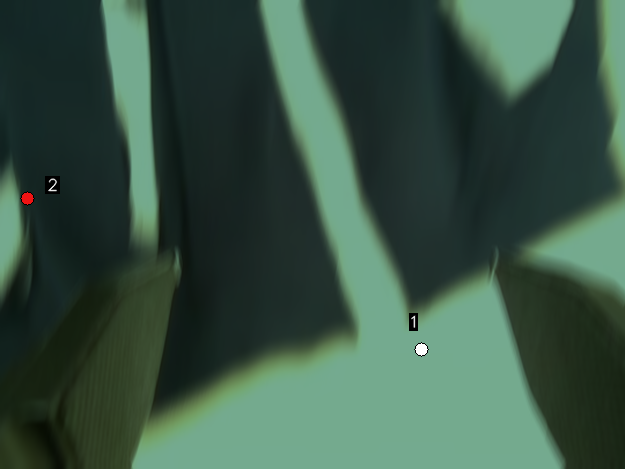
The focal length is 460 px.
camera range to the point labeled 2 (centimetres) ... 17.3
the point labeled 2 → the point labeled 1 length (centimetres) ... 17.6
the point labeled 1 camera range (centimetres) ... 20.8
